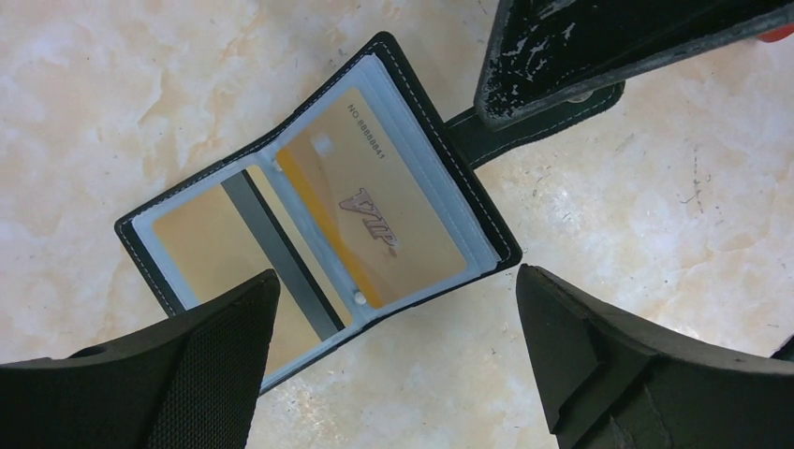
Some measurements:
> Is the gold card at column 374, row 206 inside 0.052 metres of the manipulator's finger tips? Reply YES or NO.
YES
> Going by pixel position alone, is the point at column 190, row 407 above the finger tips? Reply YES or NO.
NO
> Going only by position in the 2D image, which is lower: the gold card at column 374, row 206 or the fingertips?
the fingertips
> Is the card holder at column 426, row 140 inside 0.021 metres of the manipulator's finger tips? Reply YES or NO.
NO
